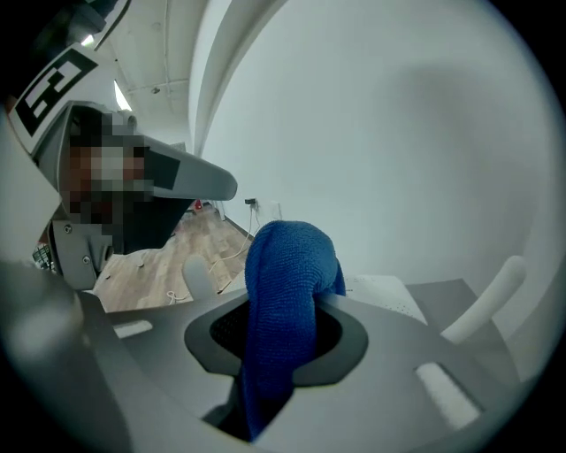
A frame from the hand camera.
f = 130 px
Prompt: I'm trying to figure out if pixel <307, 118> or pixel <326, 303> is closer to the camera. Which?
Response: Pixel <326, 303> sits closer.

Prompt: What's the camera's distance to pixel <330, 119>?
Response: I'd say 29.9 centimeters.

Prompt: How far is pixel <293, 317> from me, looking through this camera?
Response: Somewhere near 6.5 centimeters.

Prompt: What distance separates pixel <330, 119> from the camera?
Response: Around 29.8 centimeters.

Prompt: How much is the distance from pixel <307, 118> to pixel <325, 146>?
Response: About 11.6 centimeters apart.

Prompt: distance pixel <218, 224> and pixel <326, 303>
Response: About 192.7 centimeters apart.

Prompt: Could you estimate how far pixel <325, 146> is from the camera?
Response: 34.5 centimeters, roughly.

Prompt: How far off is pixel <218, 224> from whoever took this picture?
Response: 176.3 centimeters from the camera.

